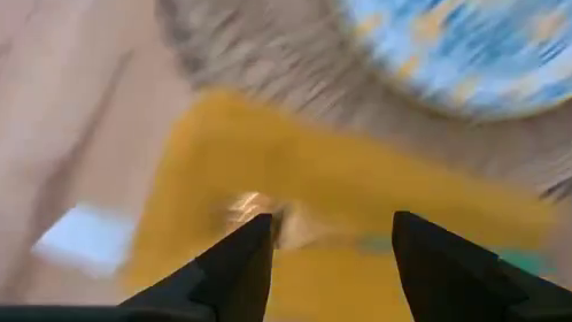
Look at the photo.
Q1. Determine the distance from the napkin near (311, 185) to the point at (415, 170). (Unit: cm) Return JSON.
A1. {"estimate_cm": 6.6}

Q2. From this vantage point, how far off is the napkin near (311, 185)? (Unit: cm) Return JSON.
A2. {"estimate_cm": 22.1}

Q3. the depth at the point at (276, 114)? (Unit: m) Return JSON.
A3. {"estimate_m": 0.243}

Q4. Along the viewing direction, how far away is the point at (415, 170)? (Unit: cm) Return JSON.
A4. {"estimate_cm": 22.8}

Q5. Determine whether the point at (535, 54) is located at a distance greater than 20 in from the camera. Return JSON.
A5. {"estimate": false}

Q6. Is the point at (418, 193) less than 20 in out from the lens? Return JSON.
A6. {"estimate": true}

